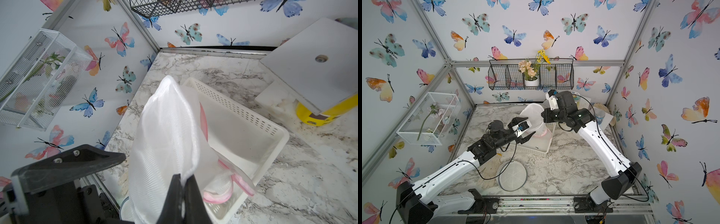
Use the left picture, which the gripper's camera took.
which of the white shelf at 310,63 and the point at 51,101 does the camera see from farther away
The point at 51,101.
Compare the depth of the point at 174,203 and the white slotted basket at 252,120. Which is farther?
The white slotted basket at 252,120.
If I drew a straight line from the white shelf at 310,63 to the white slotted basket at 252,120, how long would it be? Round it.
17 centimetres.
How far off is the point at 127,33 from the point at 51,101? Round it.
45 centimetres.
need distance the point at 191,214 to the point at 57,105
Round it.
52 centimetres.
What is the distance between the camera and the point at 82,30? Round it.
51 centimetres.
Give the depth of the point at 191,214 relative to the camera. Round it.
6 centimetres.
